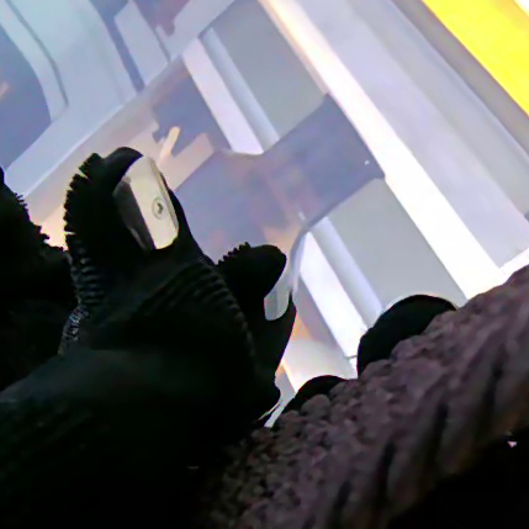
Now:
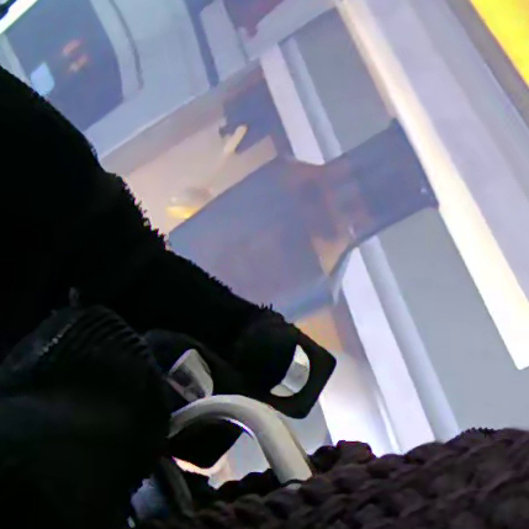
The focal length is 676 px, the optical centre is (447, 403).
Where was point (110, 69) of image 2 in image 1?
[33, 91]
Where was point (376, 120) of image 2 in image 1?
[308, 99]
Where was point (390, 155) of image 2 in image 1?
[328, 133]
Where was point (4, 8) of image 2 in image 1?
out of view
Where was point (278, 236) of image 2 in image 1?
[228, 233]
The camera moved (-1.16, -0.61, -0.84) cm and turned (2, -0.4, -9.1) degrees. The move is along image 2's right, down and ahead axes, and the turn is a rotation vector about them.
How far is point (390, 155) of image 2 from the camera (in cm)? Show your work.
Same point in image 1: (328, 133)
Lens distortion: small
With the camera's turn undone = (328, 133) rotated by (-2, 0.4, 9.1) degrees = (376, 145)
Parallax in x = 376 - 390 = -14 px
Pixels from centre = 376 - 447 = -71 px
Depth = (focal length * move right - pixels from centre * move ahead) / parallax = (676 * (-1.16) - (-71) * (-0.84)) / (-14) = (-784.16 - 59.64) / (-14) = -843.8 / (-14) = 60.3 cm
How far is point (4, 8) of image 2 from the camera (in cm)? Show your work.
Same point in image 1: out of view, so can't triangulate
Depth: about 90.0 cm
